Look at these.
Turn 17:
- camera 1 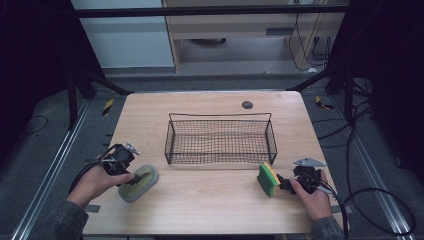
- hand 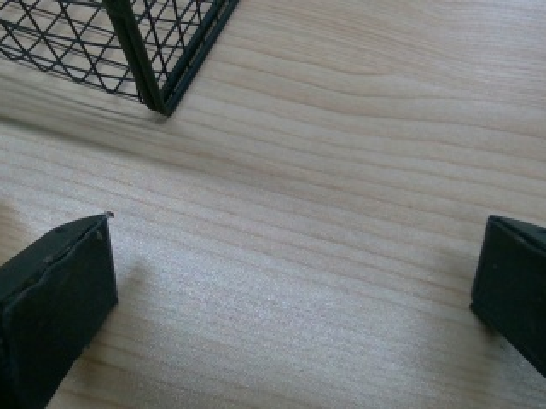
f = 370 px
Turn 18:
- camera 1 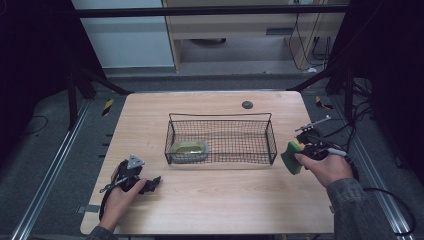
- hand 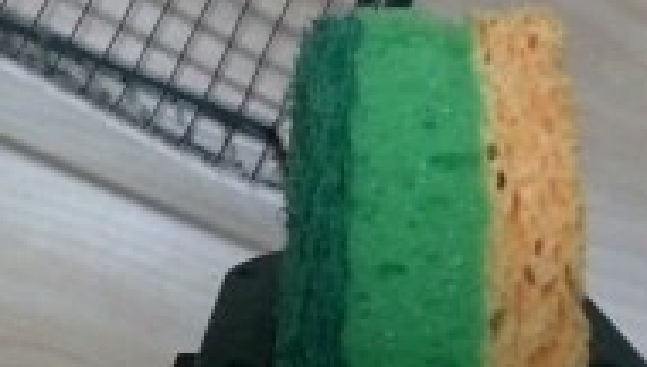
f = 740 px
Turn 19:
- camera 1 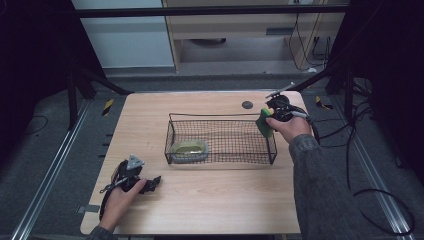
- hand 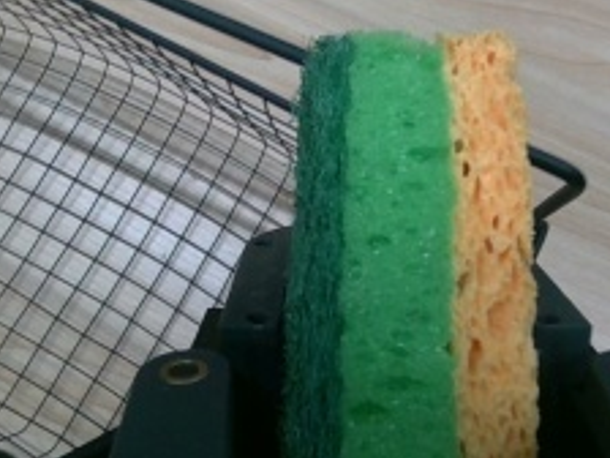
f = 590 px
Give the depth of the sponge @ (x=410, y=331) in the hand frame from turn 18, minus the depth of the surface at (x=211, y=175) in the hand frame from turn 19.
-18.6 cm.
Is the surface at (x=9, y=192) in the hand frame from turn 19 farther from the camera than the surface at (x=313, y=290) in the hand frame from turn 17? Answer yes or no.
Yes.
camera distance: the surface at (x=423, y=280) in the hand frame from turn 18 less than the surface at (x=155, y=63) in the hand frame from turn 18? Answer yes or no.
Yes.
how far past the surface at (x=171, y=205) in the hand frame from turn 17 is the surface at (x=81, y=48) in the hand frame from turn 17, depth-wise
About 2.8 cm.
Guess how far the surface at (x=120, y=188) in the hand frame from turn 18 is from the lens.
About 24.2 cm.
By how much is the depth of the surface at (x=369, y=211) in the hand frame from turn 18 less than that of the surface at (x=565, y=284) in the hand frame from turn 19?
16.3 cm.
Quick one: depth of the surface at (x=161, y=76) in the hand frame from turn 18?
About 25.0 cm.
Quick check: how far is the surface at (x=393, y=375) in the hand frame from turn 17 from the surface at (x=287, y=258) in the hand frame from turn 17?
About 3.8 cm.
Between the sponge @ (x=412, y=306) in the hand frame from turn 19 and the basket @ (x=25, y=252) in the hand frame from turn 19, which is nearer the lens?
The sponge.
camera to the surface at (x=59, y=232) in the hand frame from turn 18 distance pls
About 23.9 cm.
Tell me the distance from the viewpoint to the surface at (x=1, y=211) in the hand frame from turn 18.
About 24.2 cm.
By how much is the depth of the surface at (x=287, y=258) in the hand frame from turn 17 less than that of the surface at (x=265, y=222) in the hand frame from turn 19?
14.2 cm.
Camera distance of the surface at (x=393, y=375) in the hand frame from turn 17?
About 8.8 cm.
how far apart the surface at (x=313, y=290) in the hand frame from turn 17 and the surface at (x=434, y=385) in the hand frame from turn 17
About 3.5 cm.
